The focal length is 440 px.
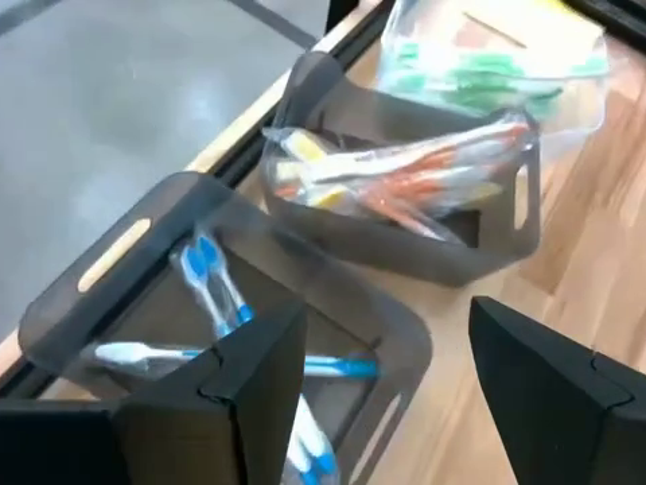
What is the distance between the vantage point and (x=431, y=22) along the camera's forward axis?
0.482m

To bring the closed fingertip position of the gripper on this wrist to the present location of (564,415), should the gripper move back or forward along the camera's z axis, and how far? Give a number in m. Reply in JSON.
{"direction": "back", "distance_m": 0.043}

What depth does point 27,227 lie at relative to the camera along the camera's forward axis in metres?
1.234

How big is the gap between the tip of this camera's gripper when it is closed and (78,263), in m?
0.211

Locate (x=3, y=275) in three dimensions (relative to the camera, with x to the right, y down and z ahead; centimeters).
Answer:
(-82.4, 8.6, 117.3)

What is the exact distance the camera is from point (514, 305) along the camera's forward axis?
355mm

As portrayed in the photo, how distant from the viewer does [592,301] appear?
0.366 meters

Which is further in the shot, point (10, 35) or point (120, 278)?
point (10, 35)

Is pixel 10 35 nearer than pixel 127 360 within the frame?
No

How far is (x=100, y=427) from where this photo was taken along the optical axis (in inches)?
1.39

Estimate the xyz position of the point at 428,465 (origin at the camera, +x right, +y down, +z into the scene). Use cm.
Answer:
(7.4, 15.6, 29.7)

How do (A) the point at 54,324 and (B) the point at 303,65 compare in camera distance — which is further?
(B) the point at 303,65

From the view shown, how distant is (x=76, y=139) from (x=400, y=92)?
1.287 m

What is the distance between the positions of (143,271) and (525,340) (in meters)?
0.284

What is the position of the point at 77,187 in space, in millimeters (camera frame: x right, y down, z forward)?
(-705, -157, 1299)

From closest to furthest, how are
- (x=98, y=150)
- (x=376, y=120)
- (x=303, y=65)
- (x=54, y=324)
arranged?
(x=54, y=324) < (x=303, y=65) < (x=376, y=120) < (x=98, y=150)

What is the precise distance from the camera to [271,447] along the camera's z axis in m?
0.076

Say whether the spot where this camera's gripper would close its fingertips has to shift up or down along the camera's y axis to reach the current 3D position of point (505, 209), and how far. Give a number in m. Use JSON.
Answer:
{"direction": "up", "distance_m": 0.046}

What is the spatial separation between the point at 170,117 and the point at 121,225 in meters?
1.289

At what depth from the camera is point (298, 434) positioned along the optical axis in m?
0.257

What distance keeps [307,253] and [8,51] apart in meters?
1.616

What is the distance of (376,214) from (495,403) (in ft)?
0.767

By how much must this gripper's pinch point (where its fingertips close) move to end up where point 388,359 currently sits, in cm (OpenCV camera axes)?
(3.2, 6.8, 21.7)

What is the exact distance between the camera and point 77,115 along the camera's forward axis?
55.01 inches

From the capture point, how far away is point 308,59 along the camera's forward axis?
33.1cm

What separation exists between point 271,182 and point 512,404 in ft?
0.731

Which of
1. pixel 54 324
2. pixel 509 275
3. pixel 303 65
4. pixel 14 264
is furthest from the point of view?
pixel 14 264
